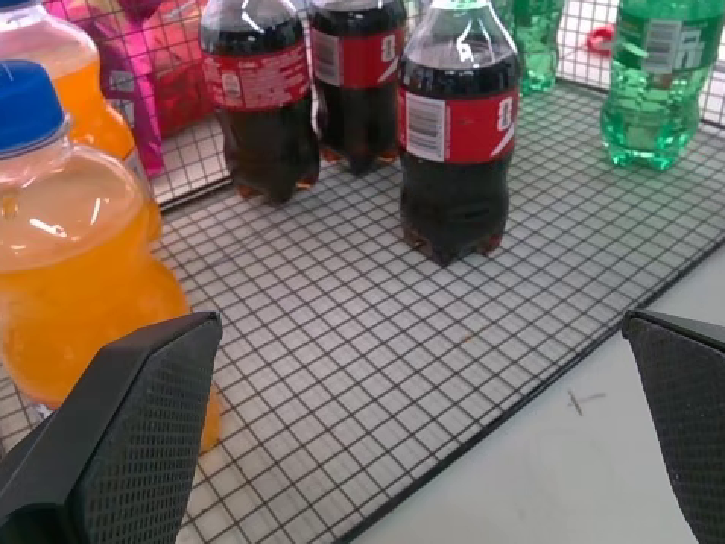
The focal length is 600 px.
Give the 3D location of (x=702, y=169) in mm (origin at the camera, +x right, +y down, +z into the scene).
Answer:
(226, -68, 394)

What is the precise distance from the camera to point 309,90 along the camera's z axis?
0.36m

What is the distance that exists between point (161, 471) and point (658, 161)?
395mm

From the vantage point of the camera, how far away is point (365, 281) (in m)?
0.33

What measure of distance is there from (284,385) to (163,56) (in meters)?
0.31

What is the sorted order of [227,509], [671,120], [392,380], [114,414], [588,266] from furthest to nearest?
[671,120] > [588,266] > [392,380] > [227,509] > [114,414]

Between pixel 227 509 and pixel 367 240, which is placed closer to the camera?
pixel 227 509

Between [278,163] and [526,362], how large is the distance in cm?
18.9

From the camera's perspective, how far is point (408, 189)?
318 mm

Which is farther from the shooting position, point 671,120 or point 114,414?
point 671,120

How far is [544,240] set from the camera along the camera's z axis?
34.6 centimetres

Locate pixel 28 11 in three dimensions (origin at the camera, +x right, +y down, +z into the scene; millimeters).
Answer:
(-150, -117, 268)

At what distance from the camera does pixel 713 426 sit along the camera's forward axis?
0.08 meters

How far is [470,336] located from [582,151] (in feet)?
0.67

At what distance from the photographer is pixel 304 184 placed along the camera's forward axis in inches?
15.54

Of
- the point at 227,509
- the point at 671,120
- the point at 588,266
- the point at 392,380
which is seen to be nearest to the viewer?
the point at 227,509

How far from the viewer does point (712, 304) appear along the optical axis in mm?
295

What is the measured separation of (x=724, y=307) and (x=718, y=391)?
0.25 m

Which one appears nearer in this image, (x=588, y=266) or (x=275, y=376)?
(x=275, y=376)

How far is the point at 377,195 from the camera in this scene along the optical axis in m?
0.40

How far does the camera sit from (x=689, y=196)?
371 mm

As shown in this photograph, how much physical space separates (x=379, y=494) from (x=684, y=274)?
201 millimetres

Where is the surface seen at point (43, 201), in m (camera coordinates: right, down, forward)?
(-0.086, -0.019, 0.161)
